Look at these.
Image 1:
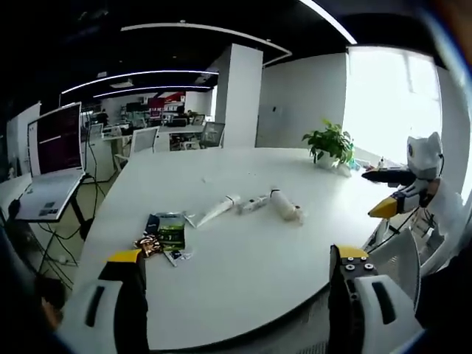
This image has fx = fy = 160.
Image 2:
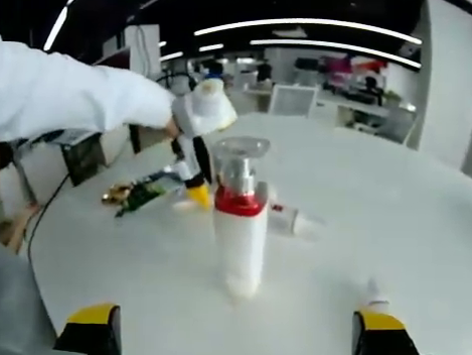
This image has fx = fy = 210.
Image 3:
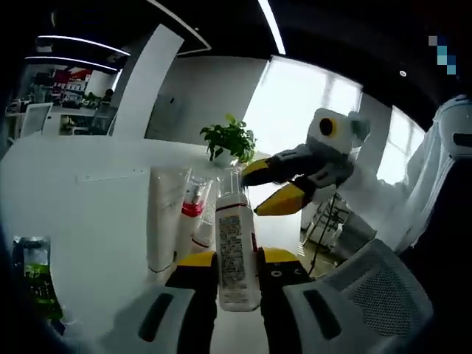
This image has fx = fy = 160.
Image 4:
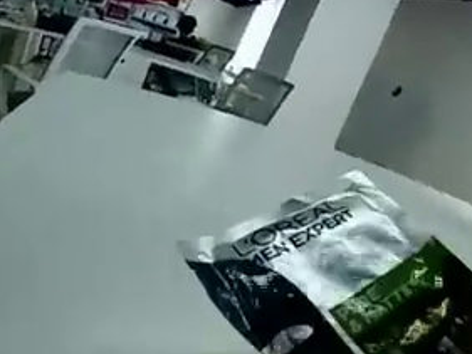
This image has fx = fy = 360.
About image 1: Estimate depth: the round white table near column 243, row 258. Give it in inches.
Maybe 12.4 inches.
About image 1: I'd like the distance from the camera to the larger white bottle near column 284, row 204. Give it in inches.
It's 19.2 inches away.
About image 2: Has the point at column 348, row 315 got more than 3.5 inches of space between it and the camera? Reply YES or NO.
YES
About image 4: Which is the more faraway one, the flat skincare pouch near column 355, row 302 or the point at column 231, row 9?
The point at column 231, row 9 lies farther out.
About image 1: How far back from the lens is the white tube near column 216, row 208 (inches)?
About 18.1 inches.
